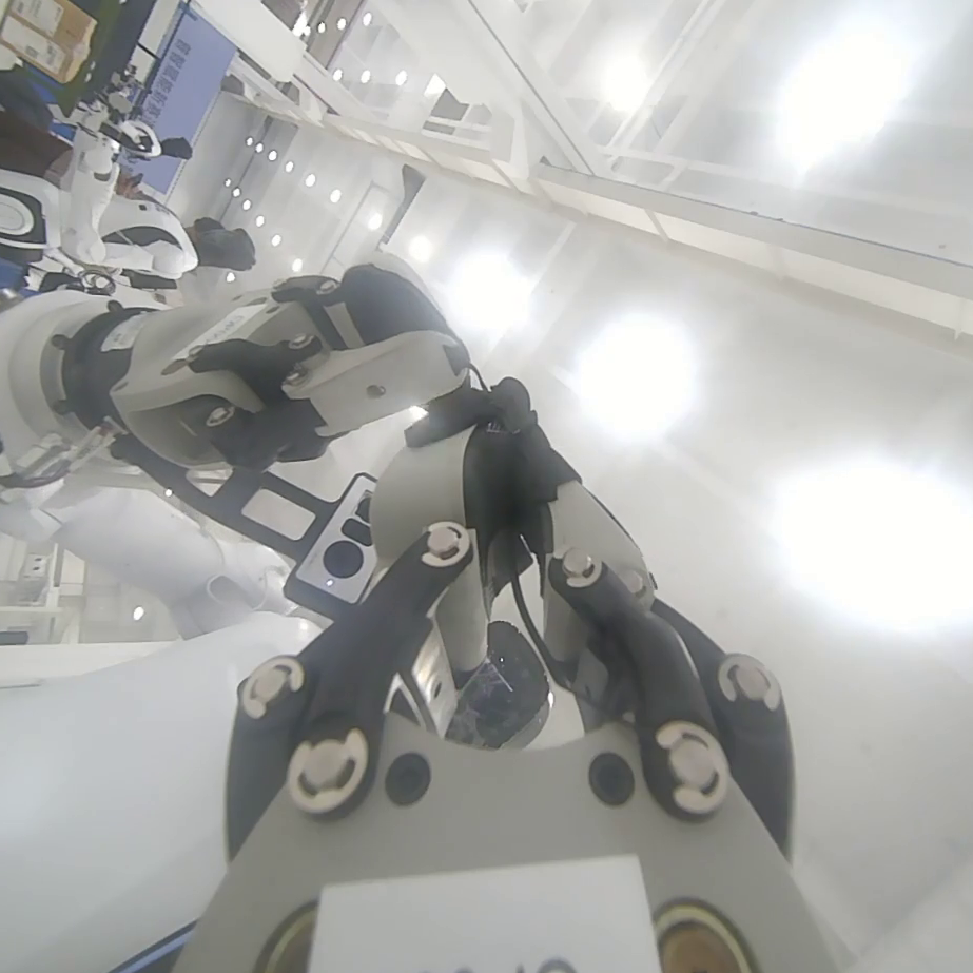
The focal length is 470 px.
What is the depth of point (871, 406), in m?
2.17
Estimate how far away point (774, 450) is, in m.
2.35
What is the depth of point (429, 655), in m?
0.09
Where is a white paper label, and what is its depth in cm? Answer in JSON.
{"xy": [568, 932], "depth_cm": 5.1}
